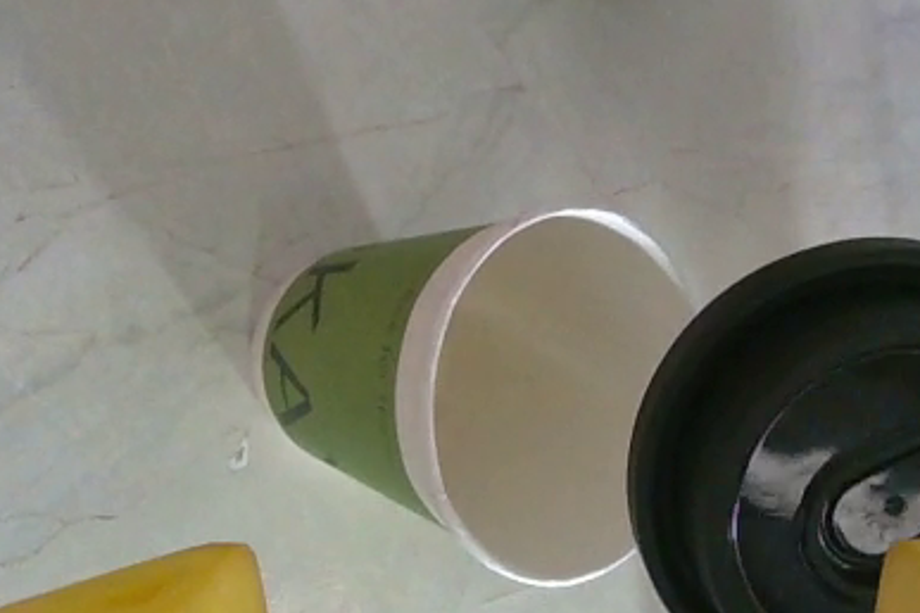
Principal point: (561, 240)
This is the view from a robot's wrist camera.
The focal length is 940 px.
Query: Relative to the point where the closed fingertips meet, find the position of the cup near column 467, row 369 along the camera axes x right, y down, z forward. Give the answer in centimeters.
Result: -3.2, 0.7, 21.1
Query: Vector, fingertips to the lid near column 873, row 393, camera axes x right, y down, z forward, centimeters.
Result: 5.3, -0.9, 6.7
